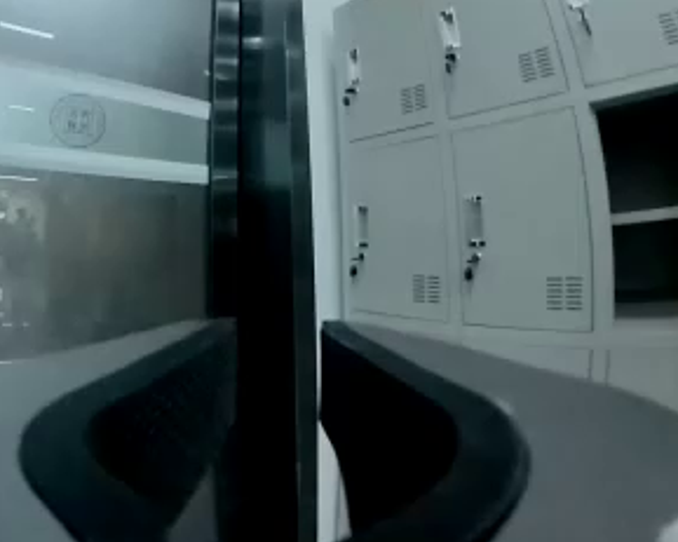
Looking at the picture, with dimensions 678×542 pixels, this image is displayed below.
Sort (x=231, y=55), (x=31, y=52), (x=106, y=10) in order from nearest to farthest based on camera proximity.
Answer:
(x=31, y=52)
(x=106, y=10)
(x=231, y=55)

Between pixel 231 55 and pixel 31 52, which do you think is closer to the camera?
pixel 31 52

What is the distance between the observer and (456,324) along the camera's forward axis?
814 mm

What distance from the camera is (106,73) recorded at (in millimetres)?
641

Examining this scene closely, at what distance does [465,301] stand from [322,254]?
0.371 meters

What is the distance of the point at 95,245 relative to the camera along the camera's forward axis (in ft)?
2.284

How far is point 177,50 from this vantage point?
771 mm

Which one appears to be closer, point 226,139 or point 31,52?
point 31,52

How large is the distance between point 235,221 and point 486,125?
27.18 inches

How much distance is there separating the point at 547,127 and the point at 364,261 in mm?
529

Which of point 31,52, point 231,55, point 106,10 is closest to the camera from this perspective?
point 31,52

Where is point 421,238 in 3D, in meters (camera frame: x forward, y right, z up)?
(0.843, 0.191, 0.071)

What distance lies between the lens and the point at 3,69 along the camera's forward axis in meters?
0.462

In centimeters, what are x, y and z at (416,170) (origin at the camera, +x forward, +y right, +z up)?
(82.4, 18.9, 23.0)

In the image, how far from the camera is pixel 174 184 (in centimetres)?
82.6

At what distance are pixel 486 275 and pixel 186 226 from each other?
28.25 inches

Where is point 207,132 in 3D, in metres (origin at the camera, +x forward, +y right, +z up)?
(0.881, -0.363, 0.369)

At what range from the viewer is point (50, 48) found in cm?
52.5

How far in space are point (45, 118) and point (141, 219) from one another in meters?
0.329

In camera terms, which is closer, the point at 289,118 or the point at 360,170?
the point at 289,118

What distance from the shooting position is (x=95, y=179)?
2.206 feet

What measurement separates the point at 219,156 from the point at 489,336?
0.800 metres

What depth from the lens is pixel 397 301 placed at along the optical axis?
0.898 meters
